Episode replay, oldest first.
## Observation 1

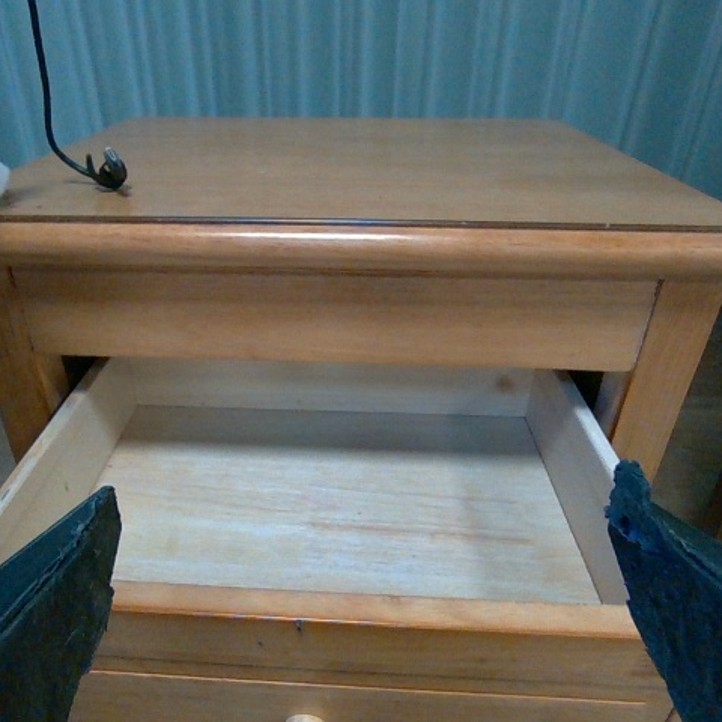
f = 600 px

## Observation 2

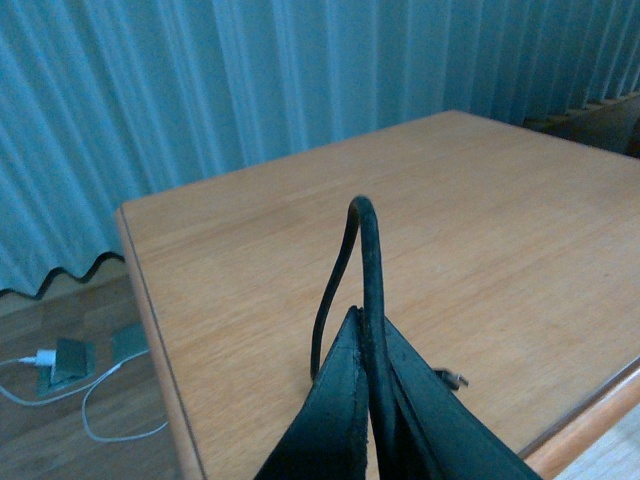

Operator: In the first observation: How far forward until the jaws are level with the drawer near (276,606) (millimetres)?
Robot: 77 mm.
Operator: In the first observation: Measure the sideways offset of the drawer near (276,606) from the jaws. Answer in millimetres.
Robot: 19 mm left.
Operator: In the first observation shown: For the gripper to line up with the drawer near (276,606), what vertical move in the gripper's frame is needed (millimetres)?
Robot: 125 mm down.
